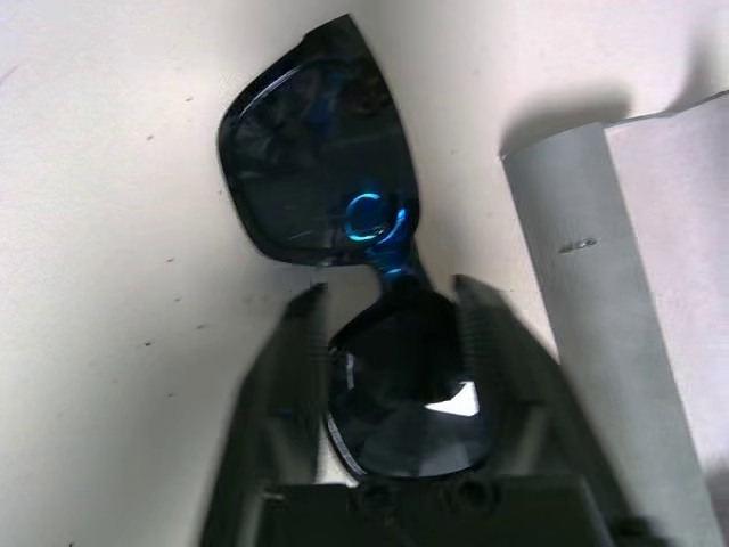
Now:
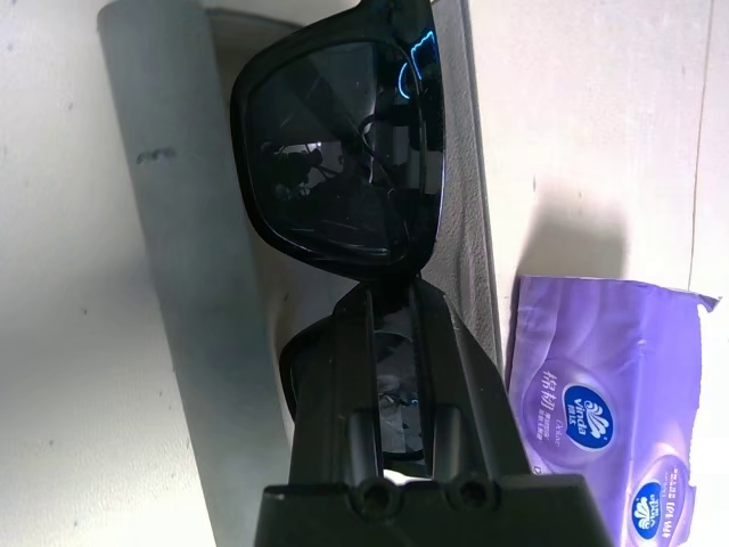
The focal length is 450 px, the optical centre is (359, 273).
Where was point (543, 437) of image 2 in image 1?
out of view
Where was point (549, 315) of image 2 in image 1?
out of view
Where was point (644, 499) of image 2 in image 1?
out of view
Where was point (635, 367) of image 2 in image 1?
out of view
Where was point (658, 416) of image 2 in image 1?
out of view
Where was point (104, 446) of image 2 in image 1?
hidden
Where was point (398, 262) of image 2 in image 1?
moved
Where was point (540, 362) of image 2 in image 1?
out of view
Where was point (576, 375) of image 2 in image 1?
out of view
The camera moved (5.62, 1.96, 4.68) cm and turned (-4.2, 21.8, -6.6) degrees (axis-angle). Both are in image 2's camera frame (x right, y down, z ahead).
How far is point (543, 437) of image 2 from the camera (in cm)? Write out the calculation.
Same point in image 1: out of view, so can't triangulate
Estimated depth ≈ 20.6 cm
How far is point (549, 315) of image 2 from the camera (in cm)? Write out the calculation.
Same point in image 1: out of view, so can't triangulate
Estimated depth ≈ 21.3 cm
